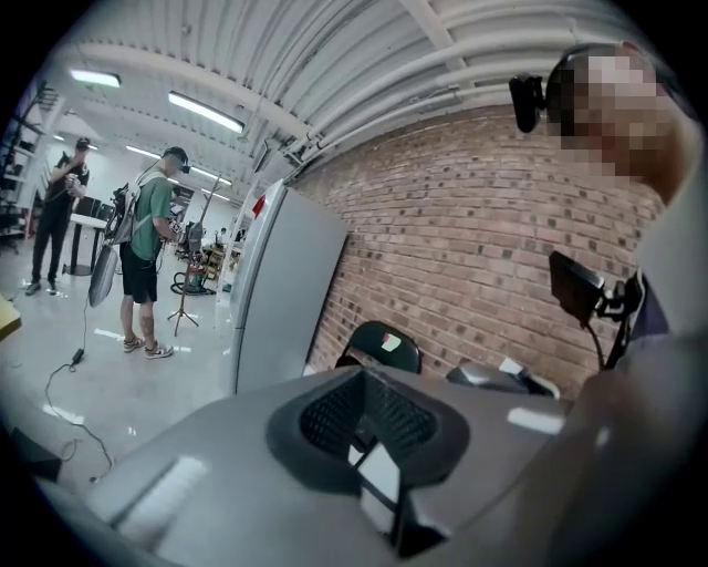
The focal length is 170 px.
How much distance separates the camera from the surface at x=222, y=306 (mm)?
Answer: 1508
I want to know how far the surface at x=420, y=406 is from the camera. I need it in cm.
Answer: 6.2
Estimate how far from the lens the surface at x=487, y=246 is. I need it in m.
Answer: 0.598
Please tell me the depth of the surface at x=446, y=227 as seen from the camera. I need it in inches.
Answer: 29.2
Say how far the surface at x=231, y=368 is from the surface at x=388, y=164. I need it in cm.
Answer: 175.3
